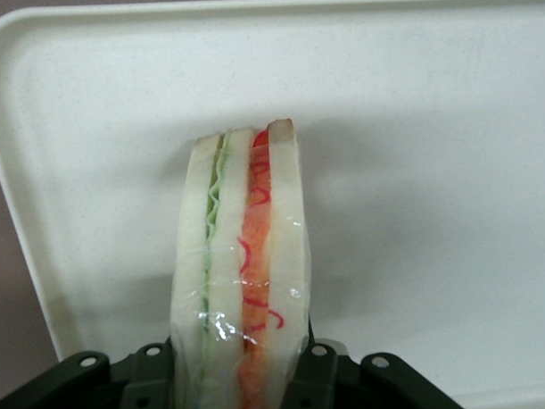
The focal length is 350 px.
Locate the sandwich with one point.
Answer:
(241,260)

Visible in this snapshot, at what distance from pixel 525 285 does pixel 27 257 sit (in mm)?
291

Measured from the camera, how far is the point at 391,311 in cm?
21.5

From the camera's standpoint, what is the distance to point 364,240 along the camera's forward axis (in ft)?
0.651

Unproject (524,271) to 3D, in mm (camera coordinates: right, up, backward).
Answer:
(159, -42, -216)

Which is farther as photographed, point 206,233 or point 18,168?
point 18,168

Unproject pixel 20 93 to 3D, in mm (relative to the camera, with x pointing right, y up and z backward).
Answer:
(-115, 51, -159)

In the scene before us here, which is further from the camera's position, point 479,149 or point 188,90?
point 479,149

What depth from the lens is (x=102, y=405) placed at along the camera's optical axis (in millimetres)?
101

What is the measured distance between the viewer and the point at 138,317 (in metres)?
0.199

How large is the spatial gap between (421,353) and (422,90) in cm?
16.7

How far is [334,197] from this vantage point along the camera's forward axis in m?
0.189

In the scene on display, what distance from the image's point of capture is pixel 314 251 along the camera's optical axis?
7.76 inches

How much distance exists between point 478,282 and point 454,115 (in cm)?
10.7

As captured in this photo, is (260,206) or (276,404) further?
(260,206)

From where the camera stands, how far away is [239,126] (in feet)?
0.568

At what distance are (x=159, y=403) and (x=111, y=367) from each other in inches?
1.46

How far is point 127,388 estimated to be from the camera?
90 millimetres
